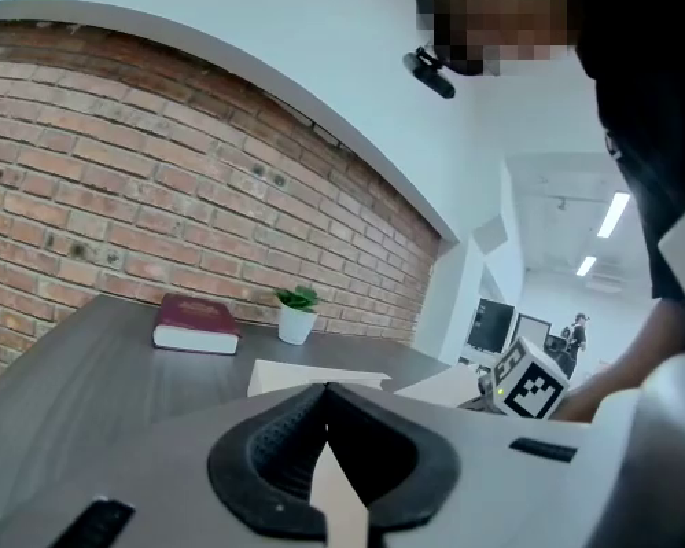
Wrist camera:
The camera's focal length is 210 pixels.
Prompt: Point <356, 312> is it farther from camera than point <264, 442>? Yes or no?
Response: yes

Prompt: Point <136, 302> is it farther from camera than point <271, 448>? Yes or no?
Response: yes

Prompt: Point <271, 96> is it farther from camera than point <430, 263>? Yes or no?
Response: no

